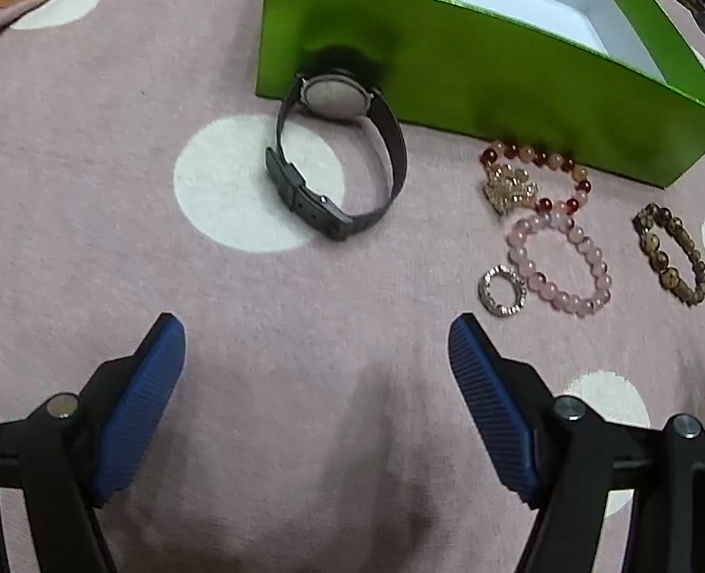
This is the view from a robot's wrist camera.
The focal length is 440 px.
Q: Estimate the distance from the camera to pixel (660, 320).
A: 0.202m
Q: Which is the more faraway one, pixel (121, 207) or pixel (443, 103)?
A: pixel (443, 103)
Q: How far is pixel (463, 246) from me, looking through this camera?
A: 0.187m
Q: Depth difference? pixel (592, 289) vs. pixel (403, 34).
A: 0.043m
Q: For this image, determine the depth of pixel (454, 137).
A: 0.210m
